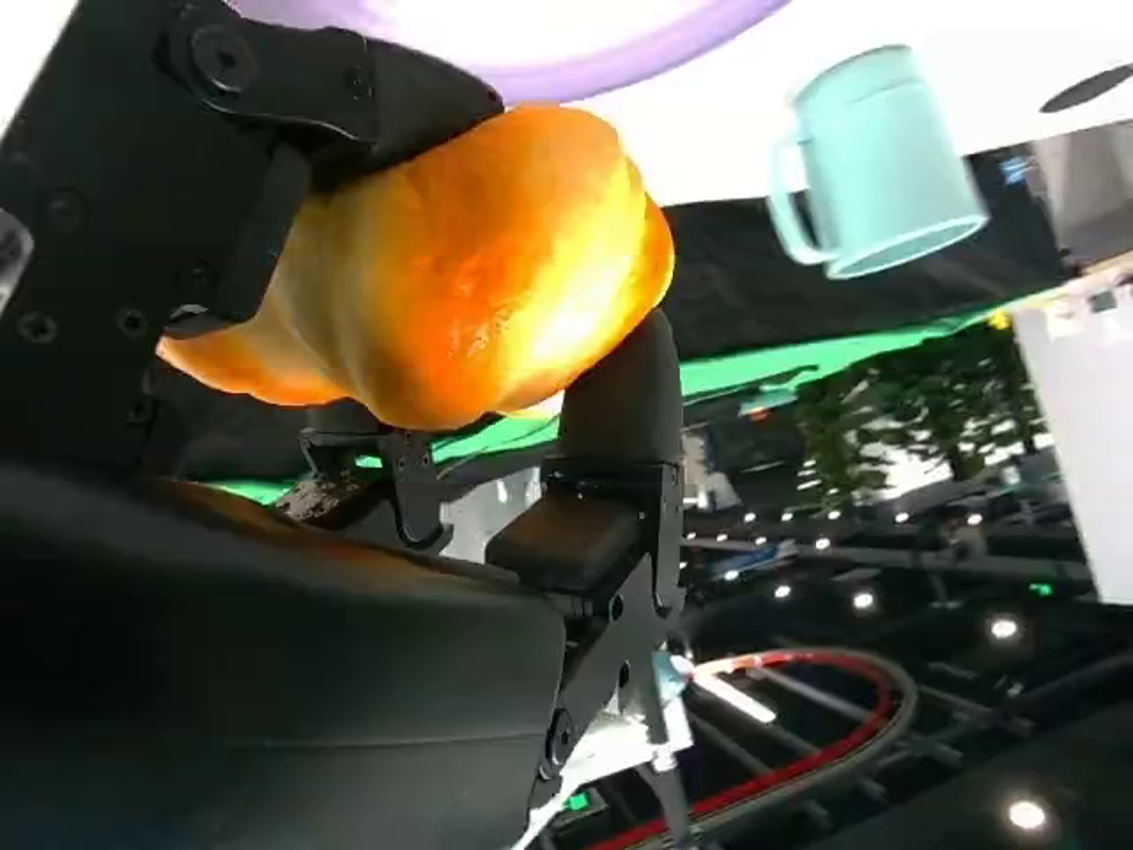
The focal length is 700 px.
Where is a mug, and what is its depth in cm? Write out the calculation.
Pixel: (877, 160)
Edges: (768, 213), (948, 129)
Apparent size = √((948 - 768)² + (213 - 129)²) = 199 px
Real size ≈ 9.5 cm
Distance = focal length × real size / apparent size = 700 × 9.5 / 199 = 33.4 cm
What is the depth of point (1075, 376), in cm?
202.4
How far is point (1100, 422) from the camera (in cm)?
200.8
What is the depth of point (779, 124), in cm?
39.6
